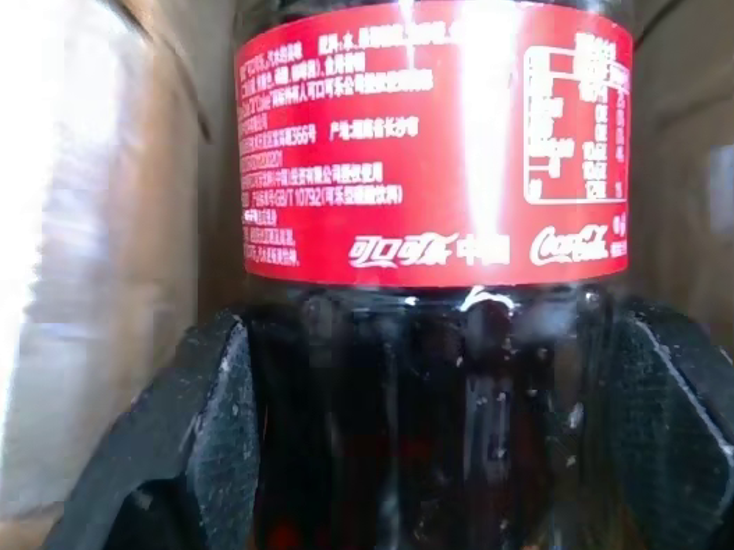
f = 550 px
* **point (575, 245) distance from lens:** 7 cm
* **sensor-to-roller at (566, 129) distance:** roller not found
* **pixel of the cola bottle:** (432, 159)
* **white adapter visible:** NO
